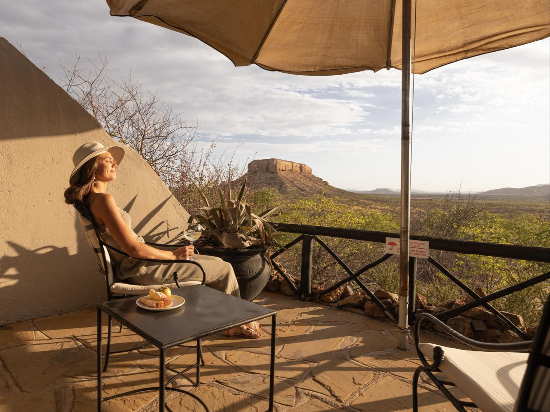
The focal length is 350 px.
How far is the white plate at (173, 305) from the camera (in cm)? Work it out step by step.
Endpoints: (136, 304), (184, 302)
True size ≈ 24.7 cm
Size in pixels = √((184 − 136)² + (304 − 302)²) = 48 px
Distance from the camera = focal length × true size / size in pixels = 350 × 24.7 / 48 = 180.1 cm
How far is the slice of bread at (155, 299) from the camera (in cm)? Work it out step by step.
Endpoints: (140, 298), (171, 298)
True size ≈ 15.2 cm
Size in pixels = 171 − 140 = 31 px
Distance from the camera = focal length × true size / size in pixels = 350 × 15.2 / 31 = 171.6 cm
